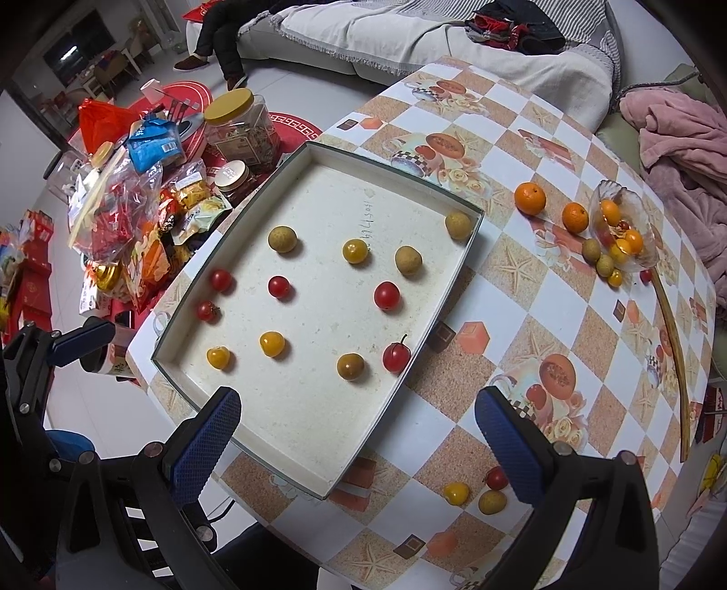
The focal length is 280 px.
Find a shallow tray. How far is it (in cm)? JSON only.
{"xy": [306, 423], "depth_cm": 22.7}
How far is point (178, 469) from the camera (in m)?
0.061
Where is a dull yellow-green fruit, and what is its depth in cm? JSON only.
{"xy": [407, 259], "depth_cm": 23.6}
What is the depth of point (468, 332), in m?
0.240
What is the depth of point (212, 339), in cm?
25.2
